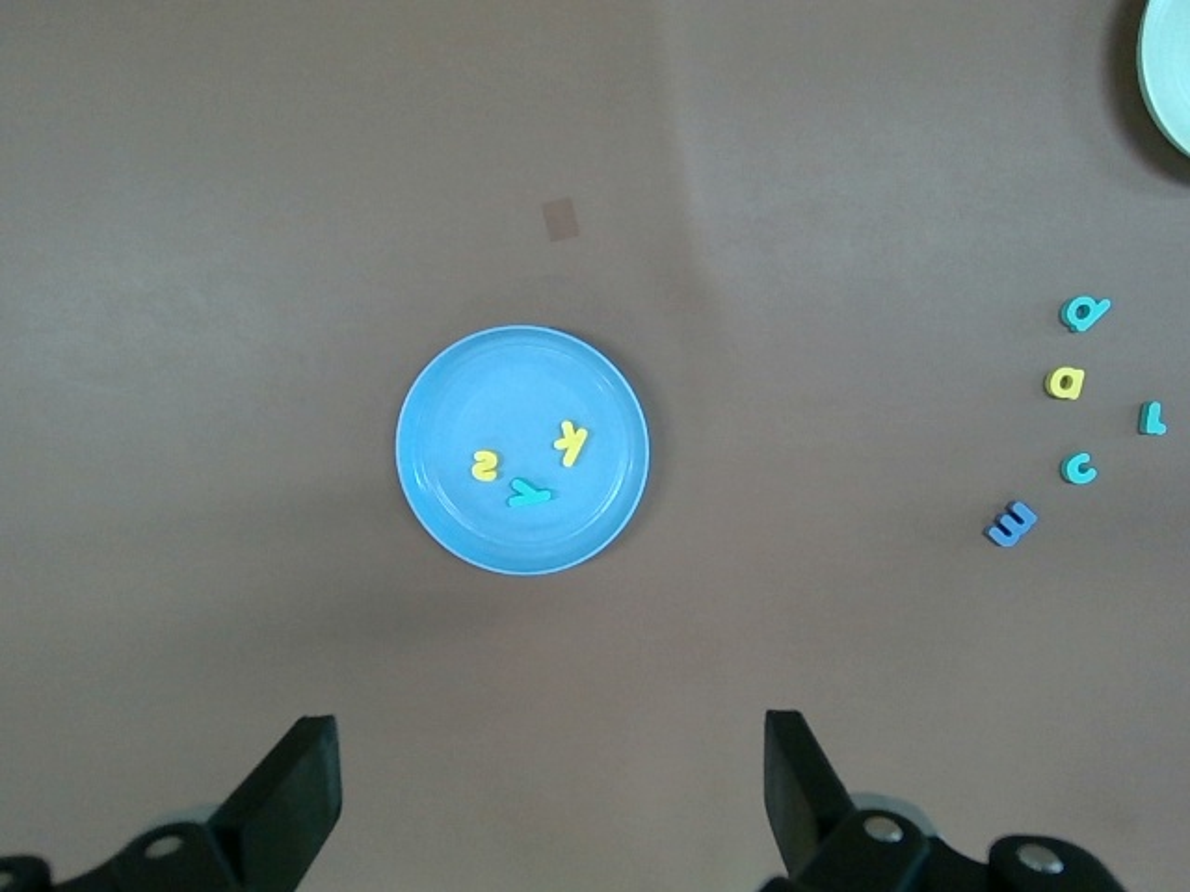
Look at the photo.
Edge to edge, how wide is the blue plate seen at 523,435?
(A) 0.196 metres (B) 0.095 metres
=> A
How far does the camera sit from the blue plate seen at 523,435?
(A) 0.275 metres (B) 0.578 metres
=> B
